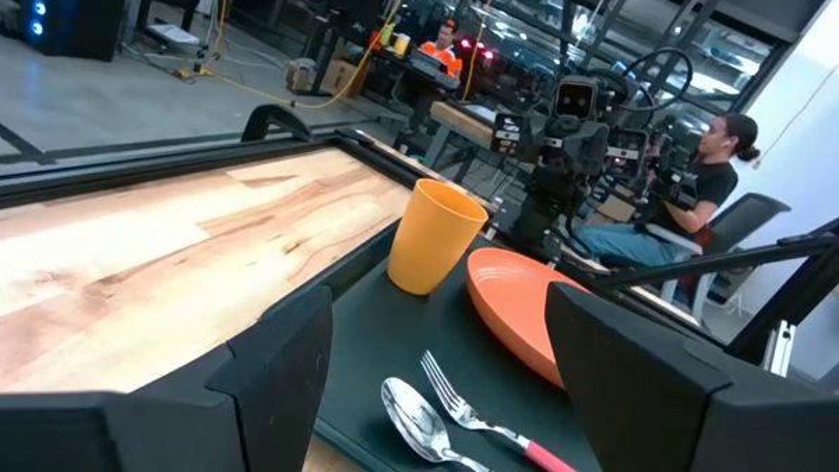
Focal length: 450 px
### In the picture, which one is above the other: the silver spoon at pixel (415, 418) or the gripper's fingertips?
The gripper's fingertips

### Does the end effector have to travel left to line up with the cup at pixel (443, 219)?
No

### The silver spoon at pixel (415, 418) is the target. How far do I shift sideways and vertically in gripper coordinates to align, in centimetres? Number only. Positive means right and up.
[0.1, -15.6]

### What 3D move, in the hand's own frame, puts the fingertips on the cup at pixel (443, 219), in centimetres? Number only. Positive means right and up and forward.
[3.2, -8.3, 30.0]

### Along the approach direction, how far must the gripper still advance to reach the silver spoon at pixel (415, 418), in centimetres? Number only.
13.0

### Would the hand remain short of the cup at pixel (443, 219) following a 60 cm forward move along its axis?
No

